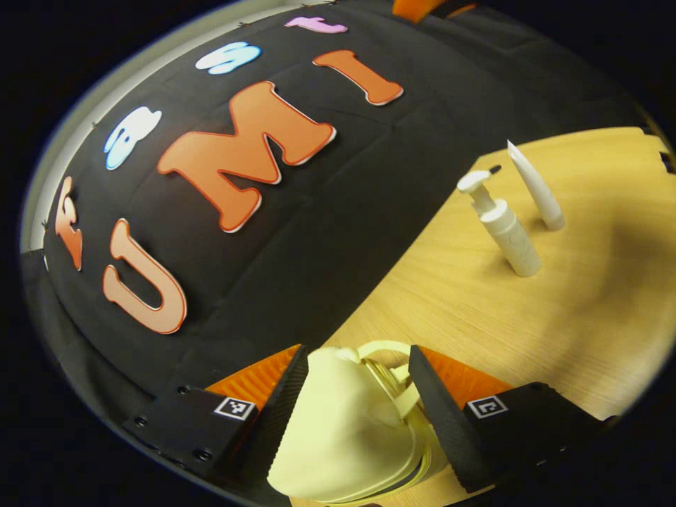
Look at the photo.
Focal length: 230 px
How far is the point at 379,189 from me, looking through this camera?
Around 581 millimeters.
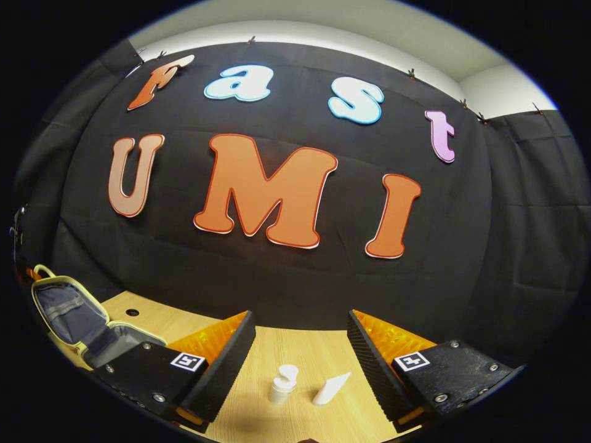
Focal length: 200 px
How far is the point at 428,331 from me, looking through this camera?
Around 702 millimeters.
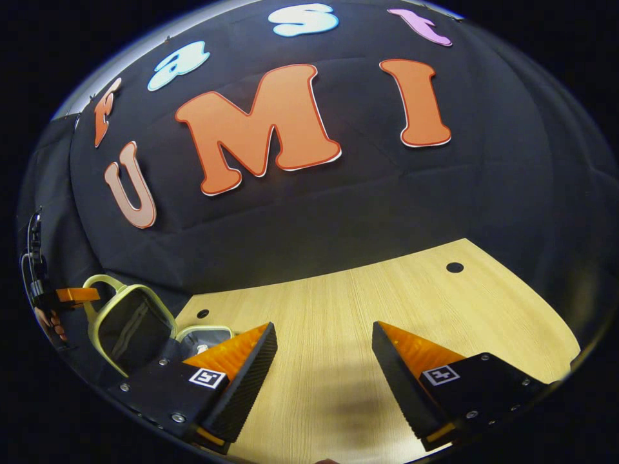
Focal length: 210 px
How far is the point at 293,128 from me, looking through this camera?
Around 420 millimeters.
